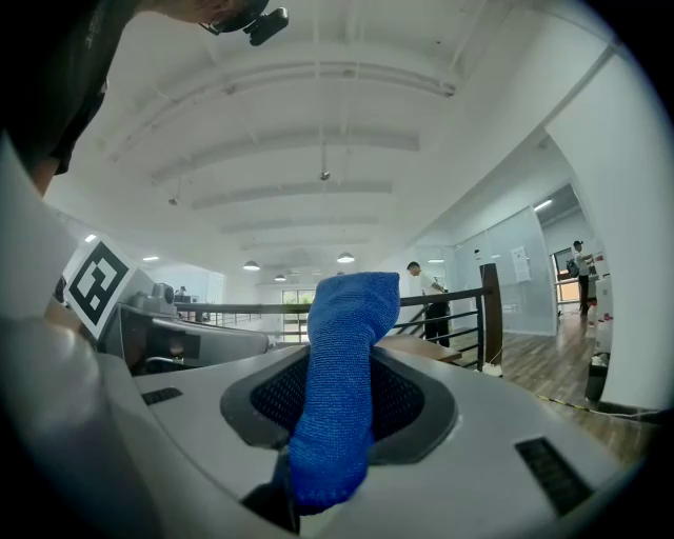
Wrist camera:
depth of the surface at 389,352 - 90 millimetres
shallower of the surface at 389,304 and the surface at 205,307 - the surface at 389,304
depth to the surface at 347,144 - 2265 millimetres
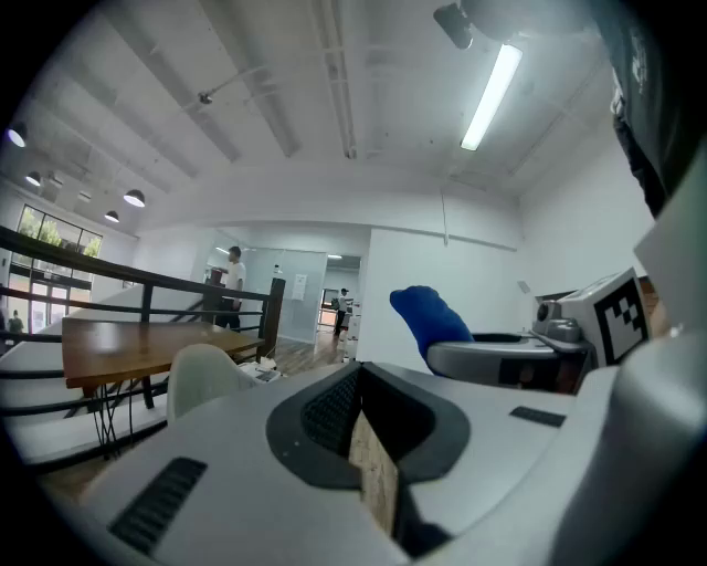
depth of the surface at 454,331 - 125 millimetres
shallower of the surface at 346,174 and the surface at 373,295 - the surface at 373,295
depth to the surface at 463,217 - 2097 millimetres
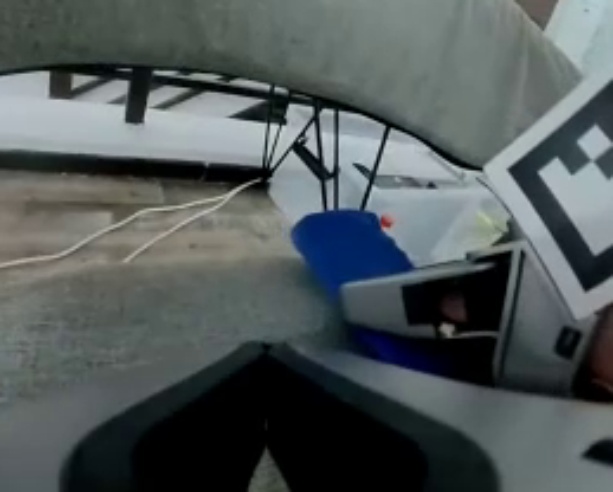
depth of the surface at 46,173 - 768 millimetres
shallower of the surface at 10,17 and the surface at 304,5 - the surface at 10,17
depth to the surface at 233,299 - 210 millimetres
